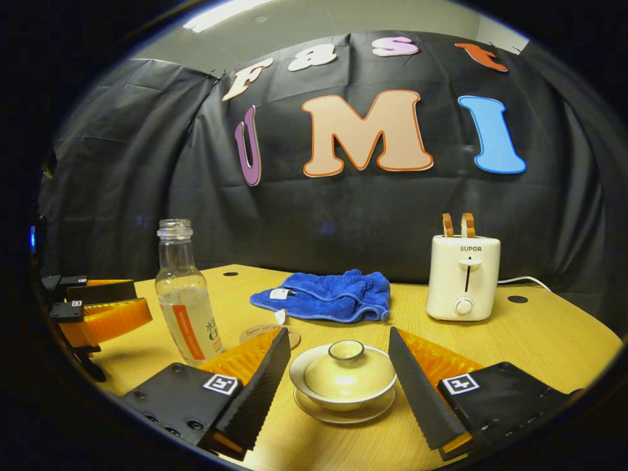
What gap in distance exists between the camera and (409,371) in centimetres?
8.2

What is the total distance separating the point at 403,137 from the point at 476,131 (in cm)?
22.8

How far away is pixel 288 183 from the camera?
0.667 metres

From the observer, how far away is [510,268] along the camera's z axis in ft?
1.284

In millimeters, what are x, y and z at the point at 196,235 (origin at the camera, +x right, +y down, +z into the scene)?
(-542, -5, 866)

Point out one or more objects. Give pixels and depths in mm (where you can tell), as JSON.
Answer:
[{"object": "toaster", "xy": [464, 277], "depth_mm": 281}, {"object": "teacup", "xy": [344, 375], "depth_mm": 124}, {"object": "counter", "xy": [553, 344]}, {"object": "blue cloth", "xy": [327, 296], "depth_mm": 427}, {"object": "coaster", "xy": [254, 333]}]

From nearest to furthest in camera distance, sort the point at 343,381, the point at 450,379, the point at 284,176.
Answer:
the point at 450,379 < the point at 343,381 < the point at 284,176

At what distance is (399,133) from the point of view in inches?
19.84

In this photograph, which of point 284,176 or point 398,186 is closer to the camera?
point 398,186

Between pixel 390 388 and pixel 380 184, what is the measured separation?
1.788 feet

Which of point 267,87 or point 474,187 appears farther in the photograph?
point 267,87

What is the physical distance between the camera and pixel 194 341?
17.6 centimetres

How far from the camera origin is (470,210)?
444 millimetres

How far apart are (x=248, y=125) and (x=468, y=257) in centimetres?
82.9

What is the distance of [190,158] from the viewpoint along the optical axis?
2.778 feet

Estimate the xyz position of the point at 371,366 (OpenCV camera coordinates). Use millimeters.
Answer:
(40, 113, 128)

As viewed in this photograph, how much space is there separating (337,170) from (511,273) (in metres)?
0.624

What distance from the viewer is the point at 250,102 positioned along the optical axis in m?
0.702
